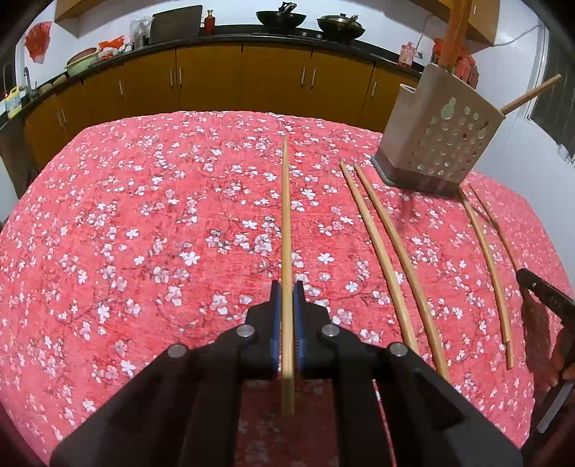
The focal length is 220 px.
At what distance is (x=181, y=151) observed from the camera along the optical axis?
0.697 feet

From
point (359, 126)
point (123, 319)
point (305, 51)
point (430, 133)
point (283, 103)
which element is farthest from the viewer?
point (359, 126)

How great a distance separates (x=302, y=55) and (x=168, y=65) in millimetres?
763

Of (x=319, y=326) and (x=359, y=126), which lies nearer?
(x=319, y=326)

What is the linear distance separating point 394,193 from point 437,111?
102 mm

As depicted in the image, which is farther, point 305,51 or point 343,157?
point 305,51

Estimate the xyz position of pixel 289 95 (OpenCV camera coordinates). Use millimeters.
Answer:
(18, -809, 1103)

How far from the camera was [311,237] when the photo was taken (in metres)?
0.160

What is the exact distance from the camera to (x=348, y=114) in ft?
3.964

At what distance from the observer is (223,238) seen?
14.9 centimetres

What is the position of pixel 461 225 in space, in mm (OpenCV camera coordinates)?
(209, -11, 203)

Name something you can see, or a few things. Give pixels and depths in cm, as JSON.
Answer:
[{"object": "beige perforated utensil holder", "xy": [442, 140], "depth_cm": 17.3}, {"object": "red floral tablecloth", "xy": [143, 234], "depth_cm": 14.1}, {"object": "wooden chopstick", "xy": [286, 230], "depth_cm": 15.2}]

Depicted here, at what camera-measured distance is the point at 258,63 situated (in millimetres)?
931

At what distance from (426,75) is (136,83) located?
1.491 metres

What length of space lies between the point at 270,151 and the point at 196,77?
117.8cm

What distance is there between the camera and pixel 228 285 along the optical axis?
128 millimetres

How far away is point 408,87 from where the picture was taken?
162 mm

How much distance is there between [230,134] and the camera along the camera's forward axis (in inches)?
9.62
